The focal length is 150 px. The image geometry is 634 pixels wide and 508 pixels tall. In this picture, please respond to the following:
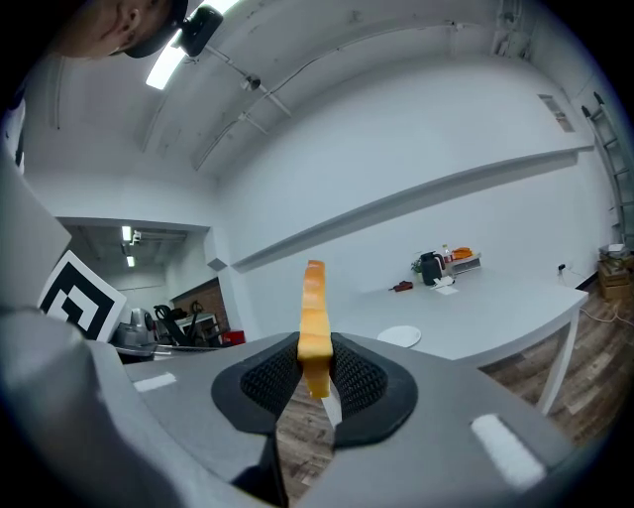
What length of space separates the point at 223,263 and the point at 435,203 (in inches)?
96.07

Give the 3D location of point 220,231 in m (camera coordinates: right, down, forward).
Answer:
(-1.374, -0.340, 1.890)

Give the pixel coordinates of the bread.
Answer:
(313, 316)

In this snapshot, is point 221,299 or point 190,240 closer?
point 221,299

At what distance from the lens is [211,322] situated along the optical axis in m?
2.44

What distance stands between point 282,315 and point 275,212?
1160 mm

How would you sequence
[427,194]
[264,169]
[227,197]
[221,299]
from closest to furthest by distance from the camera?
[427,194] → [264,169] → [227,197] → [221,299]

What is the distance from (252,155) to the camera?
1.67 metres

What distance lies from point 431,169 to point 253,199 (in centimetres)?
179.9

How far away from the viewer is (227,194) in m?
1.91

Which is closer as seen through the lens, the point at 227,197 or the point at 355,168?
the point at 355,168

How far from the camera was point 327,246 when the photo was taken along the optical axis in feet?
4.59

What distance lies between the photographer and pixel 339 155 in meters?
1.18

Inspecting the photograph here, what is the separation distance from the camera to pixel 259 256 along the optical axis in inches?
71.01

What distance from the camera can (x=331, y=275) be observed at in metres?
1.39

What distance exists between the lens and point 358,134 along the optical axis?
42.91 inches

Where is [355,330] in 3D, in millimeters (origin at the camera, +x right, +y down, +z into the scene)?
(167, 334, 615)

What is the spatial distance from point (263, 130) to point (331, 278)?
187.8cm
